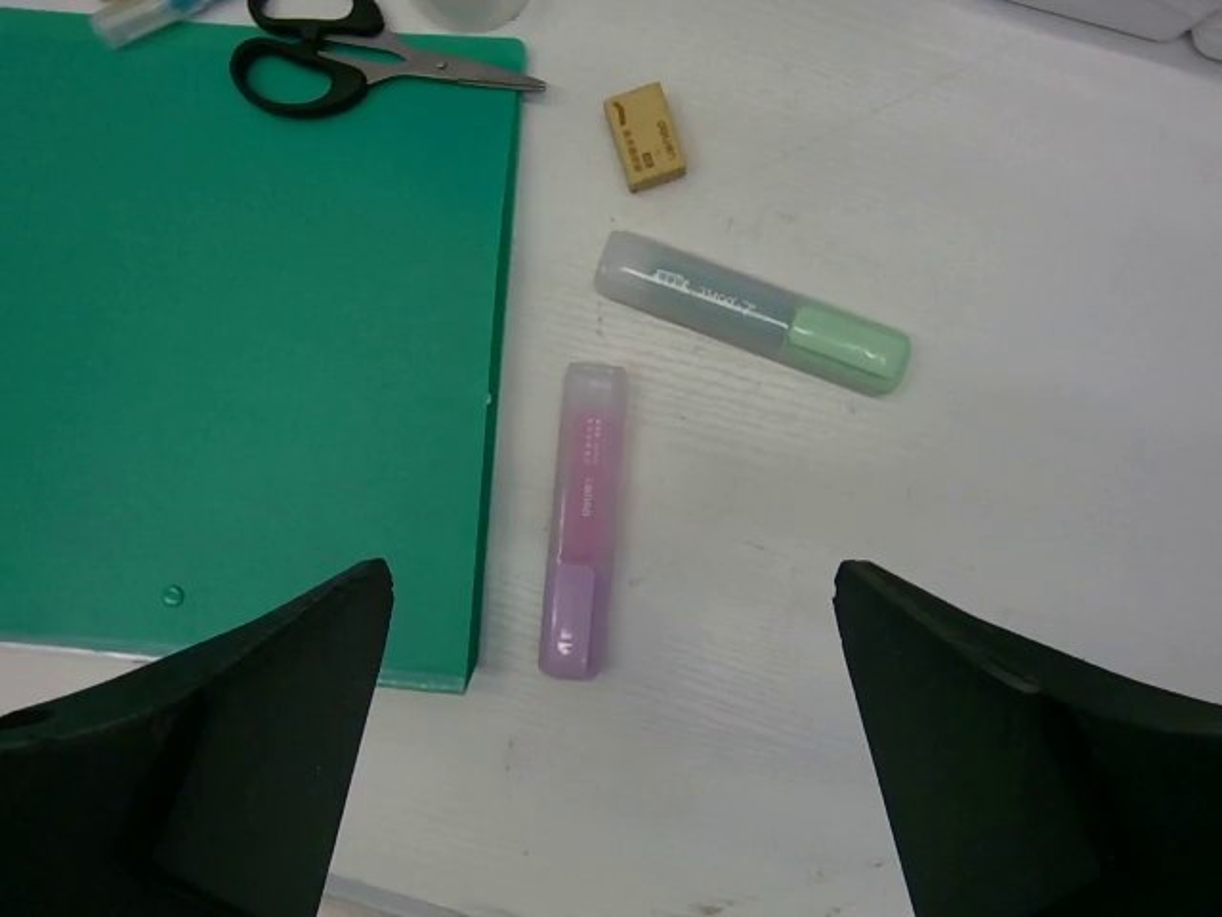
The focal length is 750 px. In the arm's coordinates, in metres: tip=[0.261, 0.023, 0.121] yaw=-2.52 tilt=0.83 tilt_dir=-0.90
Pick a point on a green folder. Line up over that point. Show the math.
Green folder: pixel (252, 306)
Where the gripper would land: (630, 522)
Error right in the image ~ -0.142 m
Error up in the image ~ 0.082 m
Image right, in the arm's axes = (cos(yaw), sin(yaw)) = (cos(-2.52), sin(-2.52)) = (-0.813, -0.582)
Image up, in the arm's axes = (-sin(yaw), cos(yaw)) = (0.582, -0.813)
Move = error right * image right + error up * image up = -0.142 * (-0.813, -0.582) + 0.082 * (0.582, -0.813) = (0.163, 0.016) m
Goal = tip + move = (0.261, 0.023) + (0.163, 0.016) = (0.424, 0.039) m
Distance to move = sqrt(0.163**2 + 0.016**2) = 0.164 m
Already lined up (within 0.02 m)? 0.164 >= 0.02, so no
